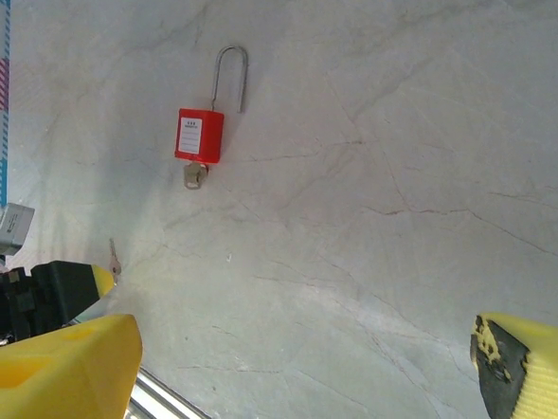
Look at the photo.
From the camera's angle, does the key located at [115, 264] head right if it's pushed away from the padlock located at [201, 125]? No.
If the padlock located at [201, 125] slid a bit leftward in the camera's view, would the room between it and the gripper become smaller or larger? Larger.
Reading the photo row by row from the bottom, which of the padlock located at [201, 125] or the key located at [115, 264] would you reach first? The key.
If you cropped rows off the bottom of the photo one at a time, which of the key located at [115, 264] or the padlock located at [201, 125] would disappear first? The key.
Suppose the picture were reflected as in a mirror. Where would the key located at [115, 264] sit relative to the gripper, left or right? Right.
